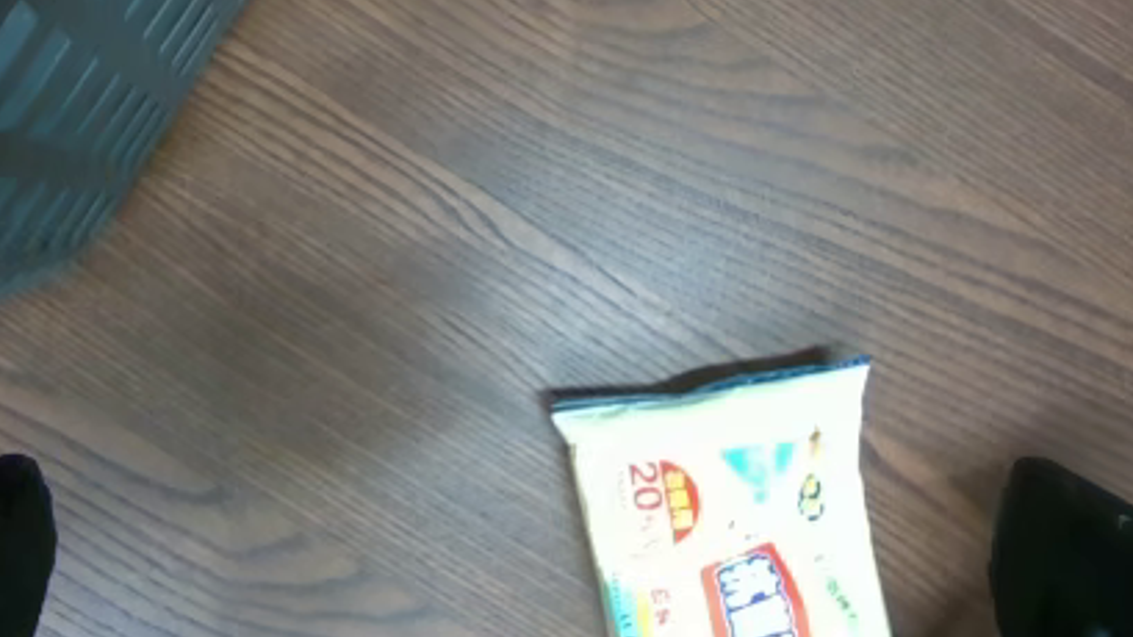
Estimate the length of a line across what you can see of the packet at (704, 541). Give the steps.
True size ≈ 12.1 cm
Edge pixels: (595, 553), (865, 524)
Size in the image = √((865 − 595)² + (553 − 524)²) = 272 px
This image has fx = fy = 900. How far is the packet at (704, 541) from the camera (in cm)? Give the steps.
Distance = focal length × true size / size in the image = 900 × 12.1 / 272 = 40.0 cm
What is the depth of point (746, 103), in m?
0.413
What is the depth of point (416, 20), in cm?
39.8
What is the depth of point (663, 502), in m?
0.383
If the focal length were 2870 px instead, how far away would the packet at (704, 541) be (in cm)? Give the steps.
Distance = focal length × true size / size in the image = 2870 × 12.1 / 272 = 127.7 cm
